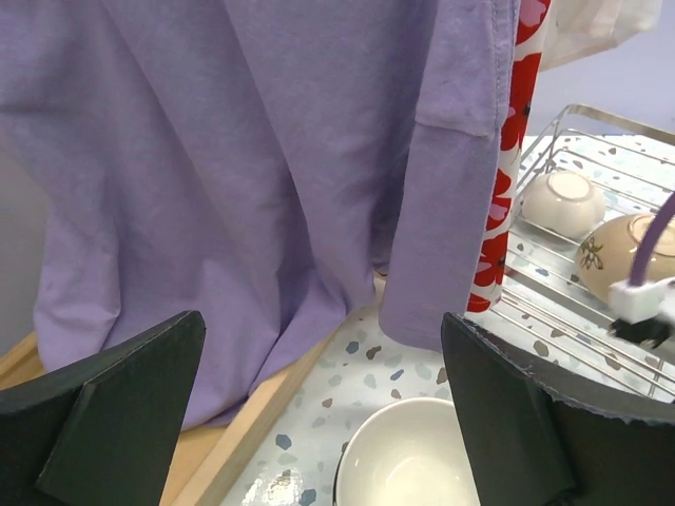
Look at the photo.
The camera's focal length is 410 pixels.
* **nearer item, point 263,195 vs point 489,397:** point 489,397
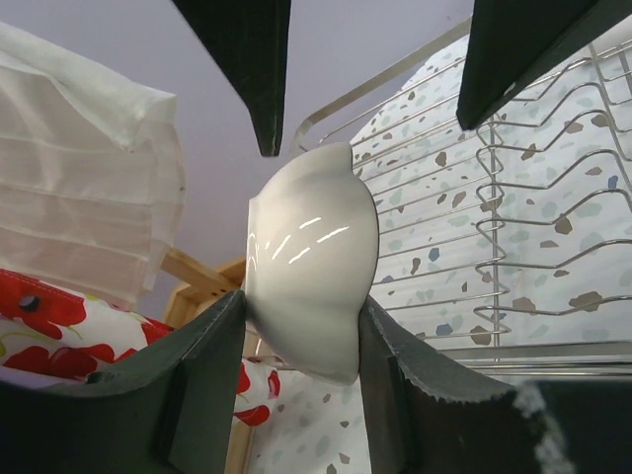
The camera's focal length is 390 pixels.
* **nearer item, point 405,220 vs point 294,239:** point 294,239
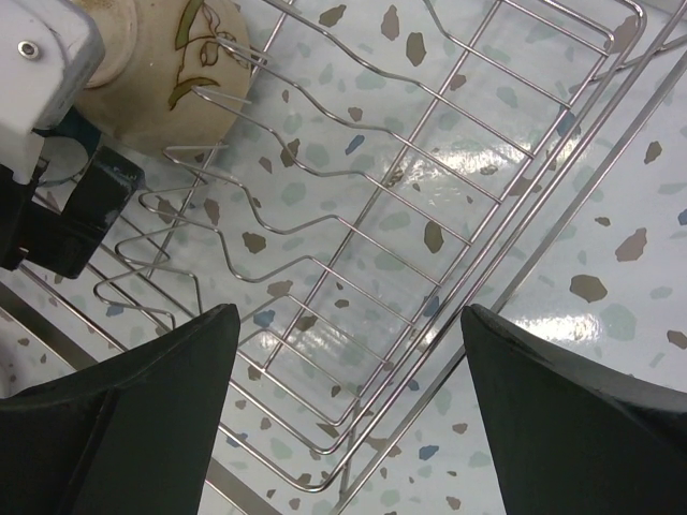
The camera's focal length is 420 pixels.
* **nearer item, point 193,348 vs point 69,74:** point 193,348
